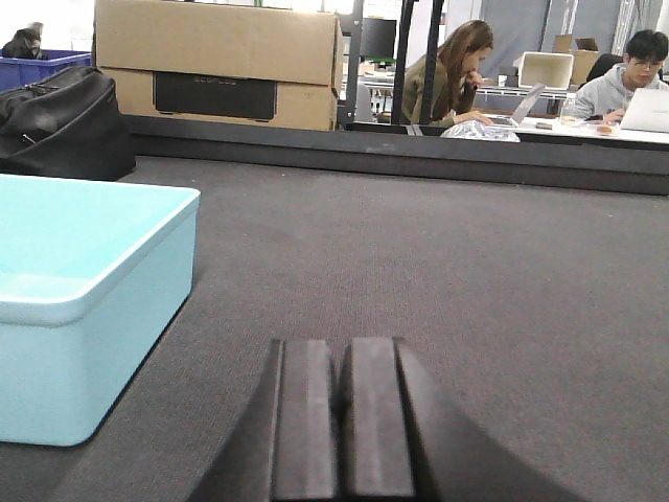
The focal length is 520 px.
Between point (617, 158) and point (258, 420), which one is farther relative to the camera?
point (617, 158)

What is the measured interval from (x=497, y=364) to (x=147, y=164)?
80.3cm

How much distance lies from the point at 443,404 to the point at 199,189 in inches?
32.35

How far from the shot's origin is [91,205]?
0.497 meters

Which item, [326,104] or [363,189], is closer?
[363,189]

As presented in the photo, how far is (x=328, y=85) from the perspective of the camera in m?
1.032

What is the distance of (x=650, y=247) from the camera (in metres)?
0.714

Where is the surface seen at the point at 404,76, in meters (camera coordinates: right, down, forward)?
(0.256, -0.590, 1.956)

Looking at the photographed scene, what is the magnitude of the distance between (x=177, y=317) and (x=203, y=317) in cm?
2.3

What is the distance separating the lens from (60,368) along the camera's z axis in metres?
0.292

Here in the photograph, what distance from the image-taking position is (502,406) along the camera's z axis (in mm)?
382

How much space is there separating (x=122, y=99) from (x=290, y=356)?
1081 mm

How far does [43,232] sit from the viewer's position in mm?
505

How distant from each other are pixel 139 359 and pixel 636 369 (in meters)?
0.400

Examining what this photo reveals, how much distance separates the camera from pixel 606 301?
553 mm

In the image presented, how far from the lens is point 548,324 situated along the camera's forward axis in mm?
500

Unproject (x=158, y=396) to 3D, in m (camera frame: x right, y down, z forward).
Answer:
(-0.124, 0.114, 0.367)

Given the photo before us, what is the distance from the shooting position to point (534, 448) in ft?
1.124

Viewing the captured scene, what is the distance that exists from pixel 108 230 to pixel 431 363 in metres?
0.326

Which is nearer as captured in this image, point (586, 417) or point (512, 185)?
point (586, 417)

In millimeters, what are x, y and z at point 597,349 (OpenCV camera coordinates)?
(230, 102, 462)

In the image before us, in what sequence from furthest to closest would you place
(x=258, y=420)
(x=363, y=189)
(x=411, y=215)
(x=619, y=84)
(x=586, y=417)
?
1. (x=619, y=84)
2. (x=363, y=189)
3. (x=411, y=215)
4. (x=586, y=417)
5. (x=258, y=420)

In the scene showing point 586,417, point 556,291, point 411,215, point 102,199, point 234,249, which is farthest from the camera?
point 411,215
